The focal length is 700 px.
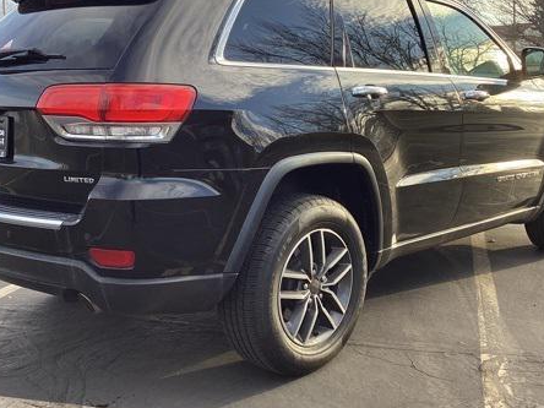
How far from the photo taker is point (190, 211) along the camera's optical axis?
279 cm

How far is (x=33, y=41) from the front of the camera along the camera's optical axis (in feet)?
10.5

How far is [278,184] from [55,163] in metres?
0.98

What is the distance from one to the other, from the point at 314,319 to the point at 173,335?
928 mm

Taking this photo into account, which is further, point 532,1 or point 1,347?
point 532,1

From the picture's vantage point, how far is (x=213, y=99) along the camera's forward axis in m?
2.83

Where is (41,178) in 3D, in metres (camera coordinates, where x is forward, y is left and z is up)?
(2.91, 0.98, 0.11)

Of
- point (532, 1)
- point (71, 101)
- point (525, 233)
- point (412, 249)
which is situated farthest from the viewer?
point (532, 1)

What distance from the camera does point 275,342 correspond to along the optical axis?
3.14 m

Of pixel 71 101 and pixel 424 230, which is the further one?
pixel 424 230

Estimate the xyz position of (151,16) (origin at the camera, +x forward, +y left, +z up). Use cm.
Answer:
(289, 51, 79)

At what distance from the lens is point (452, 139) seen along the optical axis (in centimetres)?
412

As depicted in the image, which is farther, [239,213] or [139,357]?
[139,357]

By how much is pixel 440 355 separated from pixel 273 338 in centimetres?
102

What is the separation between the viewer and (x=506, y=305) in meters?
4.40

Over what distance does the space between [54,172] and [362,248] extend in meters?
1.58

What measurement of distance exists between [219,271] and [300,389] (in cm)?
76

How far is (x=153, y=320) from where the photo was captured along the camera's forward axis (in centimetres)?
414

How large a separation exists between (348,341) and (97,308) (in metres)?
1.52

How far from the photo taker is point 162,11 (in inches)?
114

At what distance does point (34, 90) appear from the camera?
2.88 metres

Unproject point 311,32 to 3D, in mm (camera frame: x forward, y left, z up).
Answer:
(3427, -196, 845)

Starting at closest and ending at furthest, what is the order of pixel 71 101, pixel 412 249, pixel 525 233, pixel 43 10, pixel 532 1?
pixel 71 101 → pixel 43 10 → pixel 412 249 → pixel 525 233 → pixel 532 1
